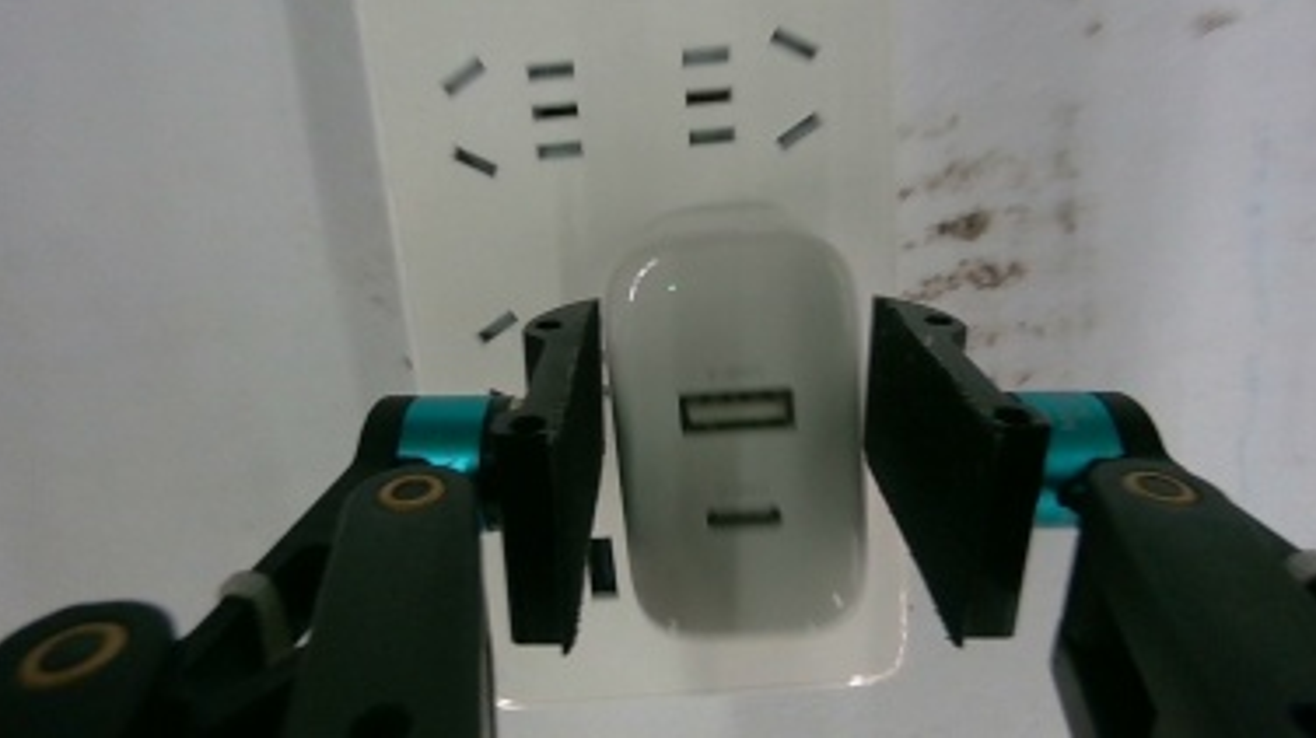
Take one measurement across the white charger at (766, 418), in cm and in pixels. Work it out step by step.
True size ≈ 3.0 cm
Edges: (616, 423), (857, 416)
Size in the image = √((857 - 616)² + (423 - 416)²) = 241 px
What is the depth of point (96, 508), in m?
0.172
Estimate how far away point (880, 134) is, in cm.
12.4
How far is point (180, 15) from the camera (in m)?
0.145
